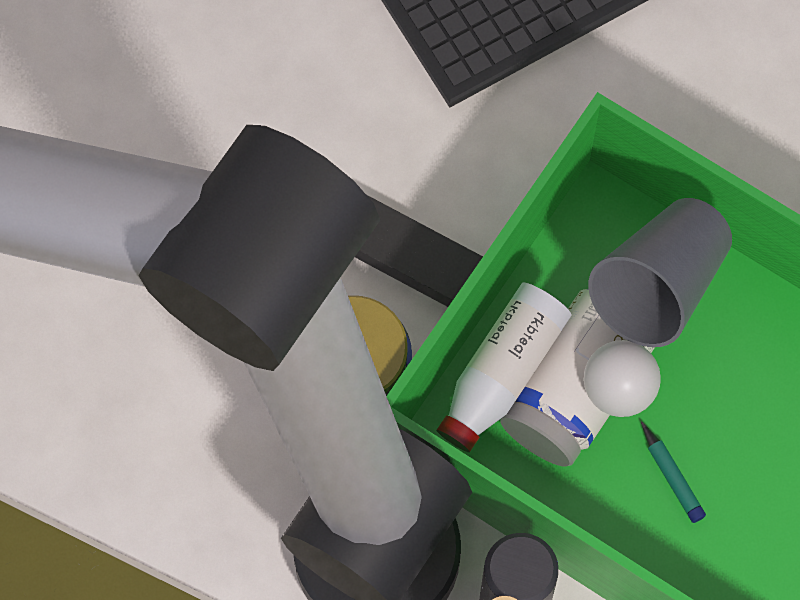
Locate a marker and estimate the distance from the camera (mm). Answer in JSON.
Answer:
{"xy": [673, 476], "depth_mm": 2154}

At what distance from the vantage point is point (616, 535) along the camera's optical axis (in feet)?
7.059

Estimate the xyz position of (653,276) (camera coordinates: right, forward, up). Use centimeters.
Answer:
(19.0, 212.4, 1.8)

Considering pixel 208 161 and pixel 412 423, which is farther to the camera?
pixel 208 161

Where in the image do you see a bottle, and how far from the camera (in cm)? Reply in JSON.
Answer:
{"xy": [503, 364], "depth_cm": 209.9}

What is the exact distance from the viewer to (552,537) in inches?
81.66

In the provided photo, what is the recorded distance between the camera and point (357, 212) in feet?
5.227

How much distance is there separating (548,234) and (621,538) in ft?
0.822

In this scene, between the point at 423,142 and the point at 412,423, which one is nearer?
the point at 412,423

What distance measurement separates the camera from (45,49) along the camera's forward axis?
7.478 feet

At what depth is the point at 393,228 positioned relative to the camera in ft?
7.244

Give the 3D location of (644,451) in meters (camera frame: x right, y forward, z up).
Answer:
(0.188, 2.173, -0.116)

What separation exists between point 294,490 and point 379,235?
8.28 inches

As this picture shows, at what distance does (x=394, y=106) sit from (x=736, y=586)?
0.470 metres

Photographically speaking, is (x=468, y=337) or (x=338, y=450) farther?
(x=468, y=337)

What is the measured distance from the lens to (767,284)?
2216 millimetres

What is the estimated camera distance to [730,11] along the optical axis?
7.523ft

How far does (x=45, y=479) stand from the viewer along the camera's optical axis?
2166mm

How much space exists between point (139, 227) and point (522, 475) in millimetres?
640
